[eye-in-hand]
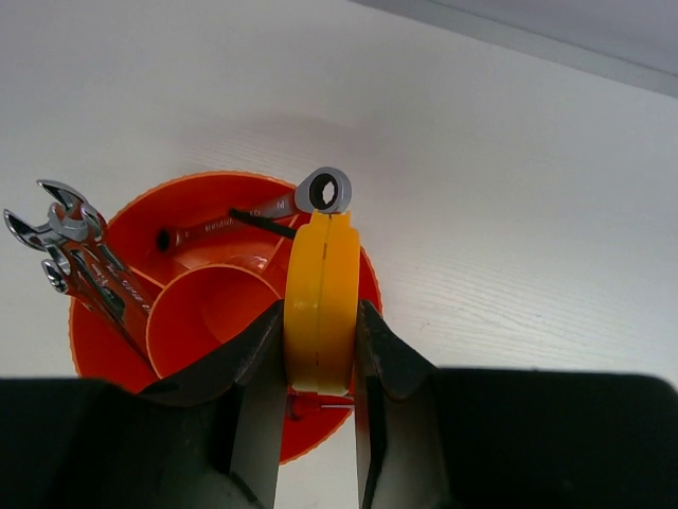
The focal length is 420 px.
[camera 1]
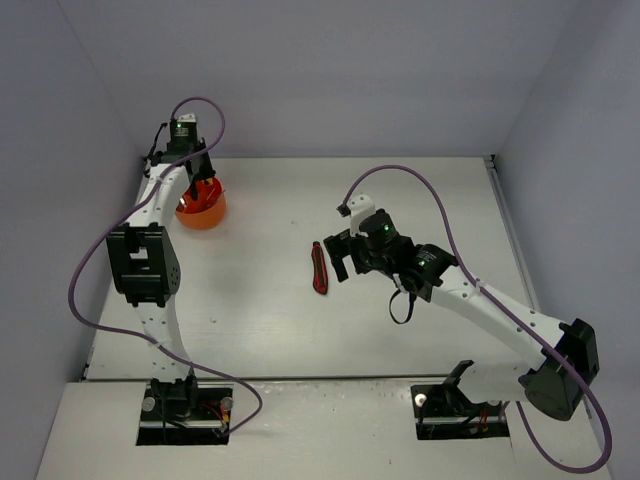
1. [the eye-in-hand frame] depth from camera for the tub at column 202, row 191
8.0 inches
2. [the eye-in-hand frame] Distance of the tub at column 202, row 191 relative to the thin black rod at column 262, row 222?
1.3 inches
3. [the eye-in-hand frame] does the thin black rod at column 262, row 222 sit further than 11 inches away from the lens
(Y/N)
N
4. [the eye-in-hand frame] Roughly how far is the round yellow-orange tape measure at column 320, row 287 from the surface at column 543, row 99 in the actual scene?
10.8 inches
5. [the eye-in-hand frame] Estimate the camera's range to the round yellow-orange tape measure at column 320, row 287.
4.8 inches
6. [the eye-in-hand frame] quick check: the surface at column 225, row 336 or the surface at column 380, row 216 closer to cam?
the surface at column 225, row 336
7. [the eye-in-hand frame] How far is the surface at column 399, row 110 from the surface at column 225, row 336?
7.7 inches
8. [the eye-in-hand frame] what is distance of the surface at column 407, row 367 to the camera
3.3 inches
